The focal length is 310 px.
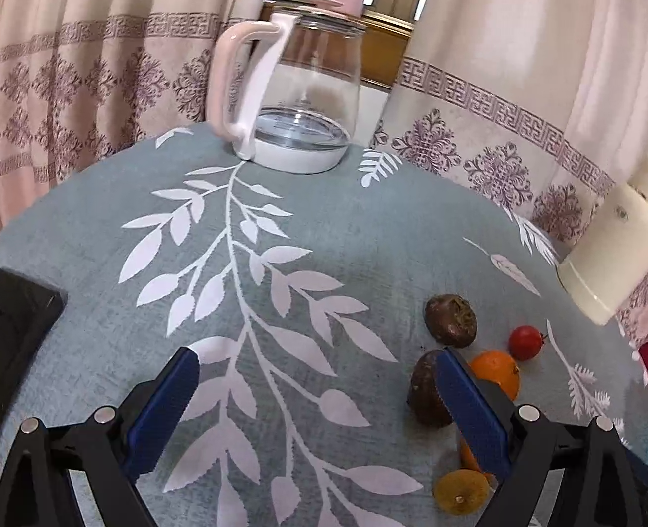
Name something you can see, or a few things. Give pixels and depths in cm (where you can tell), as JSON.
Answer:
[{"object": "small yellow-brown fruit", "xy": [462, 491], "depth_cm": 10.3}, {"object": "glass kettle", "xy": [290, 90]}]

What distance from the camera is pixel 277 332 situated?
0.171 m

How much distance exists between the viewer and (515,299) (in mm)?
264

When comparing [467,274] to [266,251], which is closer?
[266,251]

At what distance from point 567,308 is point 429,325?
249 mm

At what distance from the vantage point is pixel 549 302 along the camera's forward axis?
28.2cm

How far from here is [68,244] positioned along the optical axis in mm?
159

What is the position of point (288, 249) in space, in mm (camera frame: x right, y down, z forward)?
(-26, -10, 226)

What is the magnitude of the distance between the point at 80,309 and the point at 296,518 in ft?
0.513

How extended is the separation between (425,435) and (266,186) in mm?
250

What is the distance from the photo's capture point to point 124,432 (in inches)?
2.29

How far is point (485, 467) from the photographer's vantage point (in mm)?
64

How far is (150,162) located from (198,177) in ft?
0.191

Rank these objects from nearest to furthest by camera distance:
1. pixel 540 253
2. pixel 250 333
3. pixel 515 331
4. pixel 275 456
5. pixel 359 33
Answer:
pixel 275 456
pixel 250 333
pixel 515 331
pixel 359 33
pixel 540 253

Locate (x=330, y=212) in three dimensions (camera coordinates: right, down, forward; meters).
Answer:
(0.007, -0.048, 0.283)

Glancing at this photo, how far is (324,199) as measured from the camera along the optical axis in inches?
11.80

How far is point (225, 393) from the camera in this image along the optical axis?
13.3cm

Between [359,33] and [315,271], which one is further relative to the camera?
[359,33]
